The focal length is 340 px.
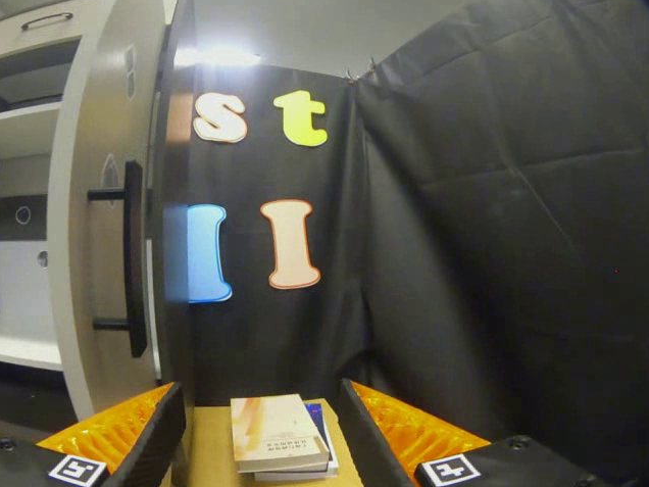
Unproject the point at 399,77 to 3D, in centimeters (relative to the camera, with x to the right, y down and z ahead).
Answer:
(26.9, -59.9, 90.4)

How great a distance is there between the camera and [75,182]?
0.144m

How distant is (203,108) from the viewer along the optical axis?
89.0cm

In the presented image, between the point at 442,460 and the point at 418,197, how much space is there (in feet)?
2.802

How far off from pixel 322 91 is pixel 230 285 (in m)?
0.861

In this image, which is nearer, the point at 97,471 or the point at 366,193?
the point at 97,471

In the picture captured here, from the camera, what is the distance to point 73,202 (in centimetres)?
14.4

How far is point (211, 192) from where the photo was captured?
33.84 inches

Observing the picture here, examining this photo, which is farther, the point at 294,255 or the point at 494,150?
the point at 294,255

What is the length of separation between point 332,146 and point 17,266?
103.6 cm

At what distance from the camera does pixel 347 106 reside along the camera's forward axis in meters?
1.119

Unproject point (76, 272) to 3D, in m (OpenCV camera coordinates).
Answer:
(-0.143, 0.019, 0.148)

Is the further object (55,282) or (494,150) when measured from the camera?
(494,150)

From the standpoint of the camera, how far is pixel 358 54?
119.5 cm

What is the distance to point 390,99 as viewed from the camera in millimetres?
954

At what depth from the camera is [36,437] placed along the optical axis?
302 mm

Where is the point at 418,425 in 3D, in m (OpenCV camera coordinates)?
(0.040, 0.077, 0.102)

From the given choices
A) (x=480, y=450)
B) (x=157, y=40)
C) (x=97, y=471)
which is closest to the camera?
(x=97, y=471)

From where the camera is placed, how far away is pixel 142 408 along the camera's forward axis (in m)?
0.104

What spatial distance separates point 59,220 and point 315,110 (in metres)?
1.076

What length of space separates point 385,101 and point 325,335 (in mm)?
885

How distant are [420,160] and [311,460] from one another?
853 mm

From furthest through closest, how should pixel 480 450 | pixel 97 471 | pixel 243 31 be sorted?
pixel 243 31
pixel 480 450
pixel 97 471
